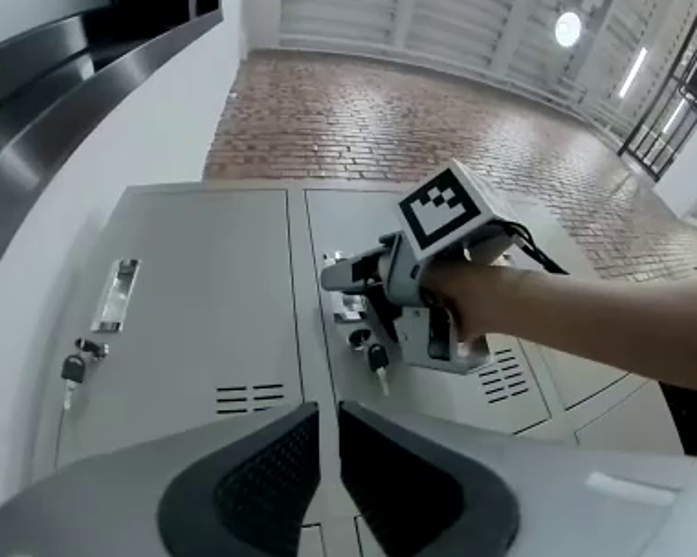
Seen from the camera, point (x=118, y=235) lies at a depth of 1 foot.
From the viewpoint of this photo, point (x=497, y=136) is 7 feet away.
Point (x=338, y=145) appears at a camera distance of 5 feet.
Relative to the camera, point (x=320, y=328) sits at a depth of 1 foot.
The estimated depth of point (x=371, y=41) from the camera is 11 feet.
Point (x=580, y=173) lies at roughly 7 feet from the camera.
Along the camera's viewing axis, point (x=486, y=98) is 10 feet out.
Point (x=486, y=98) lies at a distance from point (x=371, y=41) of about 6 feet.
